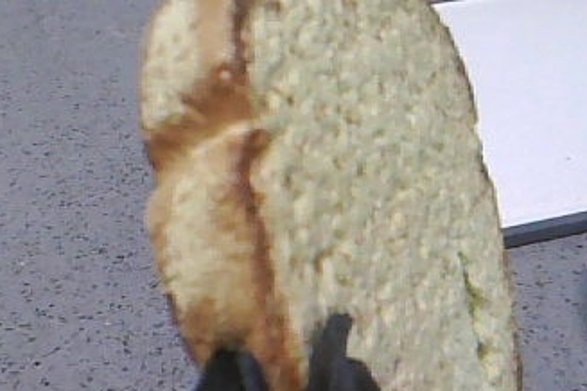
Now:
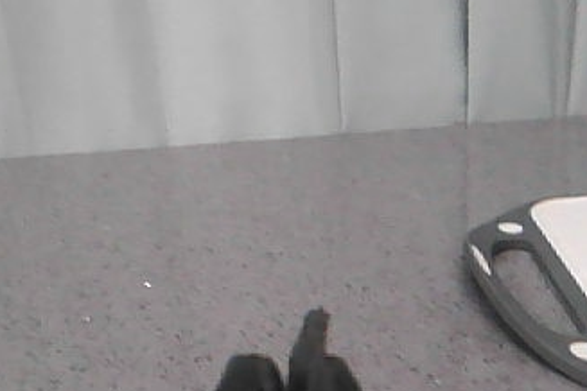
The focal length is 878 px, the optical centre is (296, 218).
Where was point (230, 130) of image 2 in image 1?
out of view
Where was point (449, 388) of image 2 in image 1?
[142, 269]
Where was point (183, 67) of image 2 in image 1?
out of view
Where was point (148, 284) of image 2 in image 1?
out of view
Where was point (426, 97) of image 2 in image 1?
out of view
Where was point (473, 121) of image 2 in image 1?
out of view
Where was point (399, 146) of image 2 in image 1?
out of view
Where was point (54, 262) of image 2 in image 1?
out of view
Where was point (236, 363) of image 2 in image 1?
on the gripper
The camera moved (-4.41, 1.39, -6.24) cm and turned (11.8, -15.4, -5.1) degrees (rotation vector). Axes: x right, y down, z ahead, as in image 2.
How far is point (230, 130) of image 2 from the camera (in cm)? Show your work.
Match in image 1: out of view, so can't triangulate
Depth: about 80.1 cm
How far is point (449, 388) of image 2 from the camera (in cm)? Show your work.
Match in image 1: (142, 269)
Lens distortion: small
Corrected for the turn = (142, 269) rotated by (-11.8, 15.4, 5.1) degrees = (367, 451)
Parallax in x = 367 - 449 = -82 px
Pixels from centre = 367 - 296 = 71 px
Depth = (focal length * move right - pixels from centre * move ahead) / parallax = (878 * (-4.41) - 71 * (-6.24)) / (-82) = (-3871.98 - (-443.04)) / (-82) = -3428.94 / (-82) = 41.8 cm
